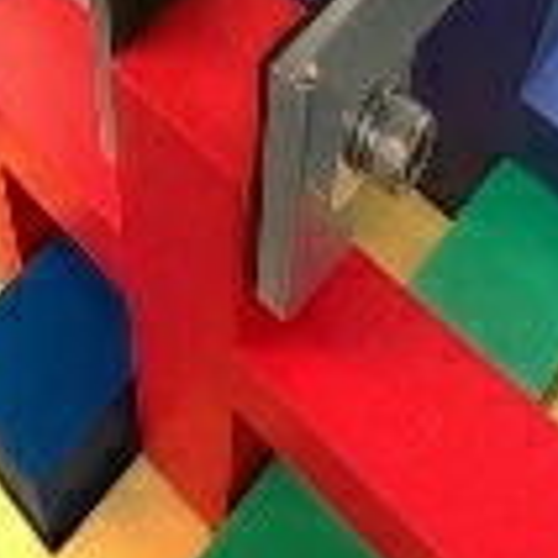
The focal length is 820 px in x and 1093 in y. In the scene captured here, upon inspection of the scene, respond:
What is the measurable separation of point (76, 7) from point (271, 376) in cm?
8.6

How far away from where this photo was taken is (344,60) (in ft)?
0.357

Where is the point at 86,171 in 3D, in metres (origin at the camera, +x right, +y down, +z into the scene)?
(-0.040, -0.017, 0.167)

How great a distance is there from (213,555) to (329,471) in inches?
1.51

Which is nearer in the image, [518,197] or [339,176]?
[339,176]

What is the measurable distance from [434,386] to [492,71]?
9.7 cm

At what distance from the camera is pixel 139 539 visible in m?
0.204

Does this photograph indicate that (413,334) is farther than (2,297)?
No

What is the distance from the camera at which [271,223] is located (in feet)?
0.415

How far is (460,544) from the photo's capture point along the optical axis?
0.134 m

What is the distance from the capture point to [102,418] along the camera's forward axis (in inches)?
7.46

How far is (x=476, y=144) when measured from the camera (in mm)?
239

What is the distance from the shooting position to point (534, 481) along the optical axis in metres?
0.141

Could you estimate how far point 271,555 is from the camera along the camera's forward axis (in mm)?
172

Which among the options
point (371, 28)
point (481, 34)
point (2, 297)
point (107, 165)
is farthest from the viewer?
point (481, 34)

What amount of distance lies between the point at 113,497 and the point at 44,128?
76 mm

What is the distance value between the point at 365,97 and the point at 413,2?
0.037 ft

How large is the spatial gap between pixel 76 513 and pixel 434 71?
0.133m

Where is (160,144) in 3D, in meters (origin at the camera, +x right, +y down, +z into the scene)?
(-0.019, -0.016, 0.133)

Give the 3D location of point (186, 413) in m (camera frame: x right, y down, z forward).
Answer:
(-0.020, 0.022, 0.178)

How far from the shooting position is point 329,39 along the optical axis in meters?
0.110

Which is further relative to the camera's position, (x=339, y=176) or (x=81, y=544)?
(x=81, y=544)

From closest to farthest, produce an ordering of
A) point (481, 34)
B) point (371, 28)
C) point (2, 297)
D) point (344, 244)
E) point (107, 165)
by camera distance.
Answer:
point (371, 28) < point (344, 244) < point (107, 165) < point (2, 297) < point (481, 34)
